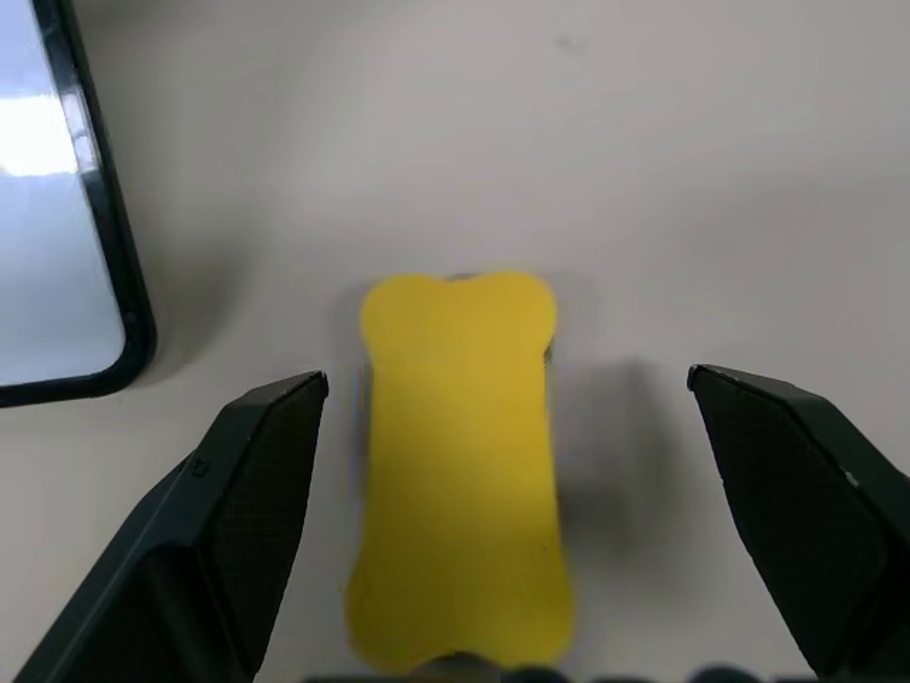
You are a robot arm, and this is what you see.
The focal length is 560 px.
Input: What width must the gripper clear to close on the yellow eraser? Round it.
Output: I'd estimate 3 centimeters.
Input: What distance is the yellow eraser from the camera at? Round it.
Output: 10 centimeters from the camera.
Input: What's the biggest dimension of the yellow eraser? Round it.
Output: Roughly 7 centimeters at its longest.
